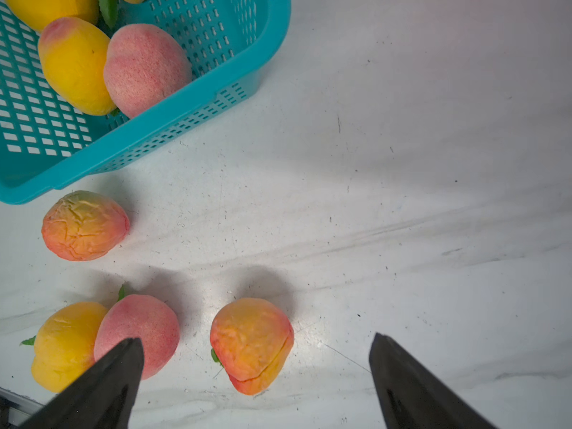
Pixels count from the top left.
From the middle of the image, which direction, right or left, should a sideways sweep go so that it meets the teal perforated plastic basket at [40, 143] on its way to the border? left
Is the statement 'the yellow peach at [74, 43] is to the left of the gripper, as the camera sees it' true or false? true
If this photo were mirrored left to right, would the part of the teal perforated plastic basket at [40, 143] end up on the right half? yes
